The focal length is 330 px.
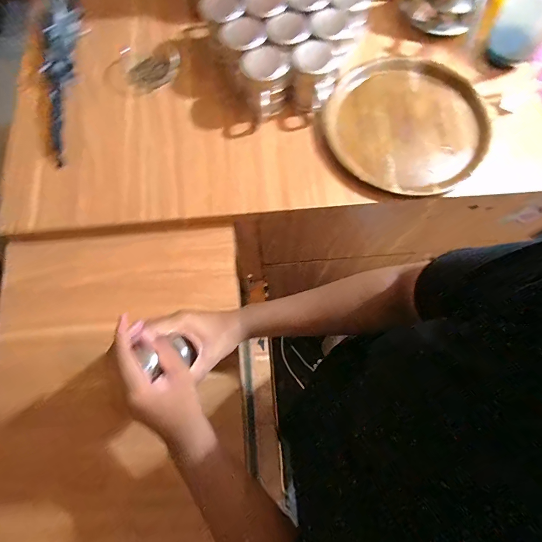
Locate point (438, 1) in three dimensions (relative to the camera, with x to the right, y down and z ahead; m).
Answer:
(0.319, -0.514, 0.633)

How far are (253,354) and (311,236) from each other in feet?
1.268

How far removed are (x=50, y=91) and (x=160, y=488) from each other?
0.708 metres

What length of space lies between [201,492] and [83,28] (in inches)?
33.61

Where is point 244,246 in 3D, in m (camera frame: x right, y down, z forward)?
(-0.072, -0.066, 0.892)

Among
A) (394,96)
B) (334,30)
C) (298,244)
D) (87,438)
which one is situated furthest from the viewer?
(298,244)

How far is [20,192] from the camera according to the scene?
1.895 ft

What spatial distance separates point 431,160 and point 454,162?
3.7 cm

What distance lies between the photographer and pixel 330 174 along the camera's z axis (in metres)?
0.581

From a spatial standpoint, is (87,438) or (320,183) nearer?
(87,438)

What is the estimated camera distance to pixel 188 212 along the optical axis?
22.24 inches

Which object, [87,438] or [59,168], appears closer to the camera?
[87,438]

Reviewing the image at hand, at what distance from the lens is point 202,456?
1.237 feet

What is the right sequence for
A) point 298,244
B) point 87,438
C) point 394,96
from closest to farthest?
point 87,438, point 394,96, point 298,244

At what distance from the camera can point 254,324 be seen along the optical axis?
473 millimetres

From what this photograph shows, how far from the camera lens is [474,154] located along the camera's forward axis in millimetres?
579

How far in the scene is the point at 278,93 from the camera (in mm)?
590

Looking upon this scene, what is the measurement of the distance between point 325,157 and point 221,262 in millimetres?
259

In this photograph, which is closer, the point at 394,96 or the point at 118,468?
the point at 118,468

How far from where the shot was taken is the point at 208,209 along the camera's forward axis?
1.859ft

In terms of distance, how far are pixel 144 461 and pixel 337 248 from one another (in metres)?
0.613

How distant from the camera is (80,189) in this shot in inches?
22.97

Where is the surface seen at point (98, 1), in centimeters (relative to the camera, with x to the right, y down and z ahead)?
(-40.9, -63.9, 78.6)
